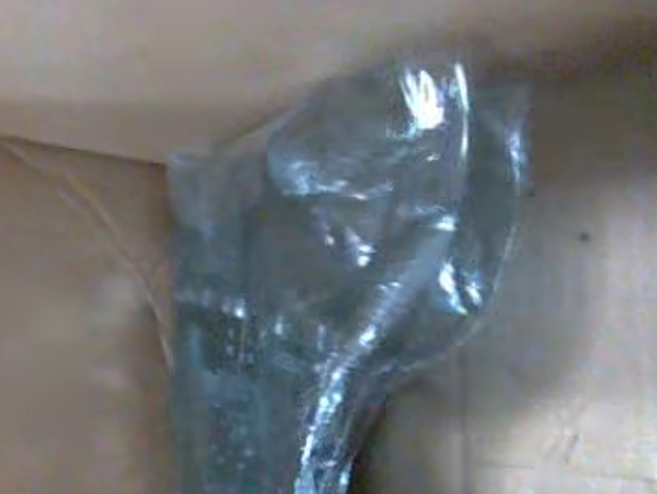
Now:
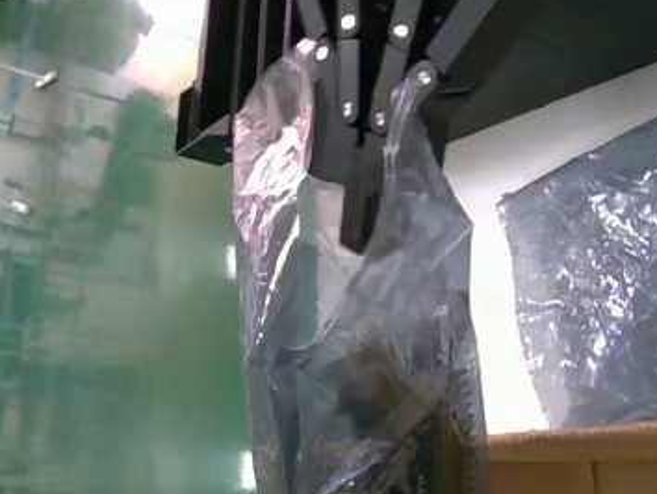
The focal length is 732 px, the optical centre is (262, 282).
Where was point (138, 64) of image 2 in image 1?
out of view
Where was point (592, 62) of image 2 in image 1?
out of view
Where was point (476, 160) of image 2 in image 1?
out of view
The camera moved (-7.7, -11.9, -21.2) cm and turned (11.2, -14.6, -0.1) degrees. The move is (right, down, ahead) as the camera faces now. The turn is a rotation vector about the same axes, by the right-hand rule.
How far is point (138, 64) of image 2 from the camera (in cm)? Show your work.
Same point in image 1: out of view, so can't triangulate
Estimated depth ≈ 368.4 cm
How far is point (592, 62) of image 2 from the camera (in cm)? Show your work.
Same point in image 1: out of view, so can't triangulate
Estimated depth ≈ 44.4 cm
